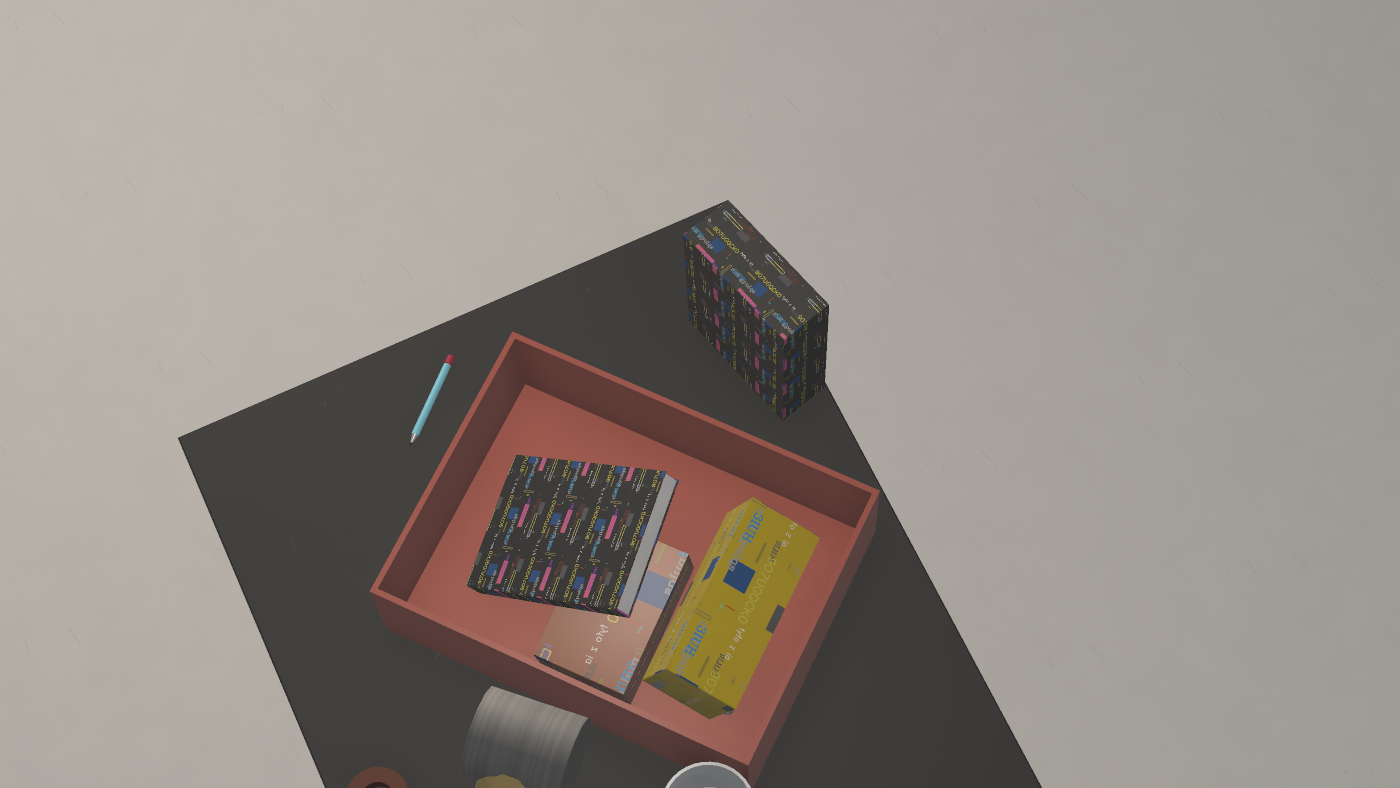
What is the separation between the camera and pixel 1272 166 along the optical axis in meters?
3.76

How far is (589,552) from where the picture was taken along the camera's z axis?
2427 millimetres

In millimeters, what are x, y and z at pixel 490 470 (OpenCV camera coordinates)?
(-214, 78, 2606)

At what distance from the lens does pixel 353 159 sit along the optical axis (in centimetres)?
380.5

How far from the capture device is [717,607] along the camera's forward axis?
7.824ft

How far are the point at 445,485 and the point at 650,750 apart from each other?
1.080 feet

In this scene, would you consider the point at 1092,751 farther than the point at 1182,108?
No

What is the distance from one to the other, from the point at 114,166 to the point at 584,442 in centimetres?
146.8

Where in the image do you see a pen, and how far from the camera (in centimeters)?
(432, 397), 263.3 centimeters

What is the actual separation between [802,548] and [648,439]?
0.26 metres

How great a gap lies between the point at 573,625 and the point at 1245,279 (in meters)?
1.59

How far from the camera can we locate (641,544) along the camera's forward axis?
2.40m

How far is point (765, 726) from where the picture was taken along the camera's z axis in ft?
7.79

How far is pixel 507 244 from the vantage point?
374.4 cm

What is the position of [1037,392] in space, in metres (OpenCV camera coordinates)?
(0.482, -0.002, 3.633)

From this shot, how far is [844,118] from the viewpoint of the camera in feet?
12.51

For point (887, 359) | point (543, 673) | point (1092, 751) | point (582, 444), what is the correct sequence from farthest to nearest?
point (887, 359)
point (1092, 751)
point (582, 444)
point (543, 673)

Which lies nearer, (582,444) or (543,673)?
(543,673)
